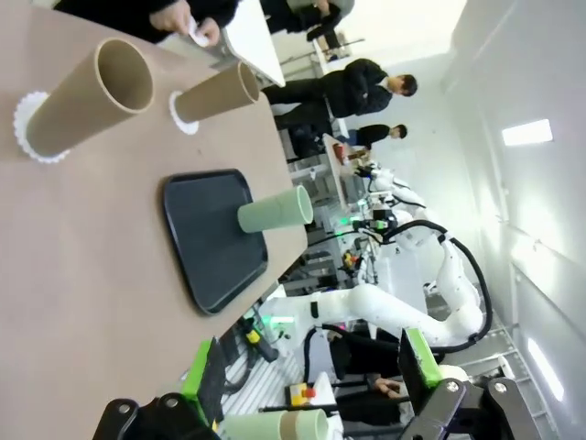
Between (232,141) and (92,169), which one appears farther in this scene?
(232,141)

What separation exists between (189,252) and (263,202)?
0.774ft

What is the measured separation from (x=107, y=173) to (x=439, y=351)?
968 mm

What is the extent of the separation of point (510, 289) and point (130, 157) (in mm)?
4636

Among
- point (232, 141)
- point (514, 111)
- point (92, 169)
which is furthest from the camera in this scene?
point (514, 111)

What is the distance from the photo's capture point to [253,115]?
3.342 feet

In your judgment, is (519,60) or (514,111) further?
(514,111)

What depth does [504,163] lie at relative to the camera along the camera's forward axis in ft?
10.778

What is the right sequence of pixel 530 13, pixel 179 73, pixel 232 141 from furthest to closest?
1. pixel 530 13
2. pixel 232 141
3. pixel 179 73

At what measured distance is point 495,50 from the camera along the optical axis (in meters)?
2.621

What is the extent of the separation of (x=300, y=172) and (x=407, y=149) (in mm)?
3259

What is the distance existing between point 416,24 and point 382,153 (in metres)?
2.230

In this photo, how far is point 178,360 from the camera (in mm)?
477

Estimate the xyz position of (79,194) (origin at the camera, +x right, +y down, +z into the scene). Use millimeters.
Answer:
(-277, -40, 371)

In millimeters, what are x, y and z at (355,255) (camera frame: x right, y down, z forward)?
(512, 241, 2671)

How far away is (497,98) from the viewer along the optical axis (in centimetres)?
297.8

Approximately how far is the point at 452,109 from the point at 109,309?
5359mm

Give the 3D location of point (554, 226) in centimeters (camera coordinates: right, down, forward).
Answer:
(242.6, 1.3, 241.9)

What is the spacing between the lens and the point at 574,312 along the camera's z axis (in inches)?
84.14

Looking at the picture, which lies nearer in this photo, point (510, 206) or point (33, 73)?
point (33, 73)

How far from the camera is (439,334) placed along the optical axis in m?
0.927

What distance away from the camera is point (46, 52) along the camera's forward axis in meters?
0.324

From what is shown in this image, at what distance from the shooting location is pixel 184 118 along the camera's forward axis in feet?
2.069
